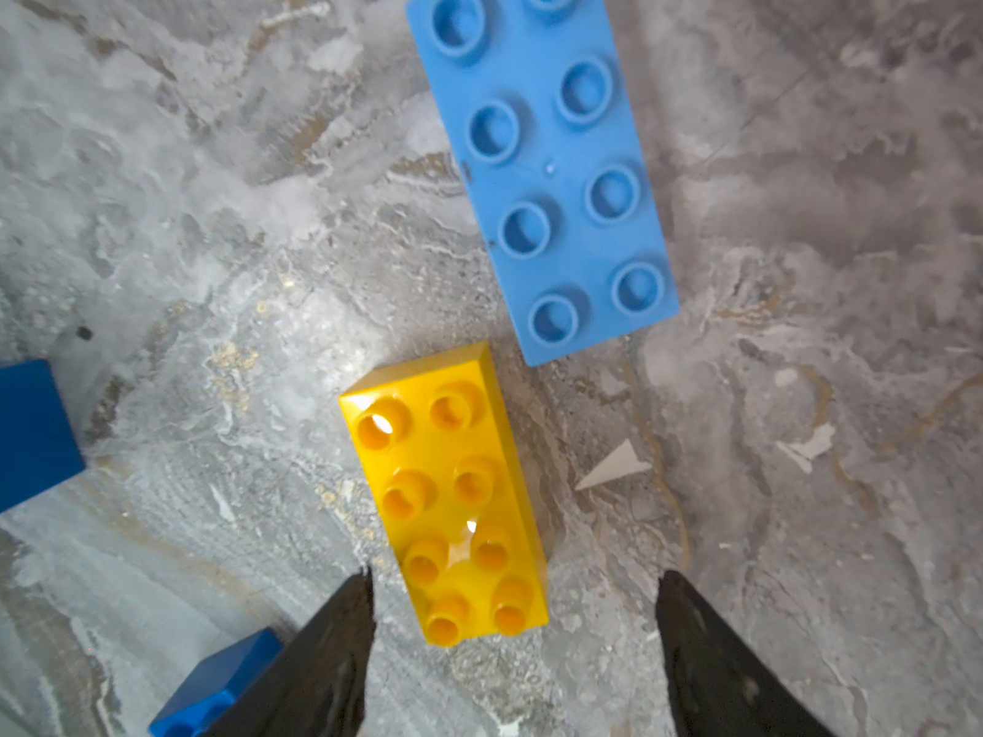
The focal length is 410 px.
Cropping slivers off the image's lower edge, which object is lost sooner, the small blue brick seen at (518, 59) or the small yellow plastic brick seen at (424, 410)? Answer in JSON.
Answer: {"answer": "the small yellow plastic brick"}
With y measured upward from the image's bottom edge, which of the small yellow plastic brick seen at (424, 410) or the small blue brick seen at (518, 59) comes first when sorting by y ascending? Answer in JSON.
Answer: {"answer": "the small yellow plastic brick"}
